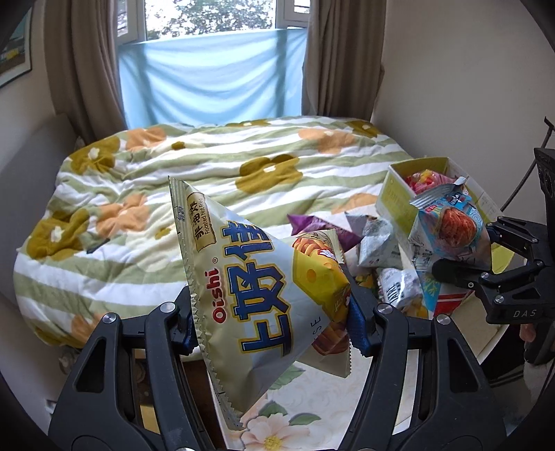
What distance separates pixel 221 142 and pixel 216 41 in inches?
26.18

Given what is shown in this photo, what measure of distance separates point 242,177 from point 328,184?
1.163ft

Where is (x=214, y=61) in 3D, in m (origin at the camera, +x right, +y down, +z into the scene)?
(-0.379, -0.918, 1.013)

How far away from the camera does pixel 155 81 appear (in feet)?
3.15

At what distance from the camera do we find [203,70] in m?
1.03

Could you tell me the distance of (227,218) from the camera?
9.6cm

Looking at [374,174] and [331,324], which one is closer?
[331,324]

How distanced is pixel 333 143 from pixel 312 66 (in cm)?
59.6

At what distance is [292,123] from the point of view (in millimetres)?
1223

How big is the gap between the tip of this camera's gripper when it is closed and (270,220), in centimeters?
57.0

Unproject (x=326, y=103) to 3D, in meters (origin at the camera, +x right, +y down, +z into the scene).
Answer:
(0.355, -0.786, 1.363)

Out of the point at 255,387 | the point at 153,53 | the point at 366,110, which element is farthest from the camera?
the point at 366,110

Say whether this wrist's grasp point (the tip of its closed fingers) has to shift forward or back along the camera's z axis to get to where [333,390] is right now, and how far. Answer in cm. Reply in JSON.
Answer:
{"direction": "forward", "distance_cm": 10.0}

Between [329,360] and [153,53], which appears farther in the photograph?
[153,53]

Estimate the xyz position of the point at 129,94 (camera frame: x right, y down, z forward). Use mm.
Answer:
(-921, -743, 936)

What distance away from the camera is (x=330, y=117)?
1.43 m

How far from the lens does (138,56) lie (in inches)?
31.28

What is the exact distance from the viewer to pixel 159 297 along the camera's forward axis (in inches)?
20.67

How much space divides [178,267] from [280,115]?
1.24 m

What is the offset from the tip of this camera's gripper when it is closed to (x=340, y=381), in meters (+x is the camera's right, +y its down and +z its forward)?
(0.096, 0.221, 0.111)

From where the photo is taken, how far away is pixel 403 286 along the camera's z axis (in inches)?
10.97

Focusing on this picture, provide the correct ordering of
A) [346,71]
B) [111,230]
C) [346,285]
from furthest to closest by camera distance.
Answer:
[346,71] > [111,230] > [346,285]

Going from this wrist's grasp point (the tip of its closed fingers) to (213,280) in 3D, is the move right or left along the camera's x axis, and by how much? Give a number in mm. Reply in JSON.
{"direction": "left", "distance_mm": 25}

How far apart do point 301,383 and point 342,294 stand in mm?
269

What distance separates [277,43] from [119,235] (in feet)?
4.39

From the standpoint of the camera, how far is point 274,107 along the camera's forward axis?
1356 mm
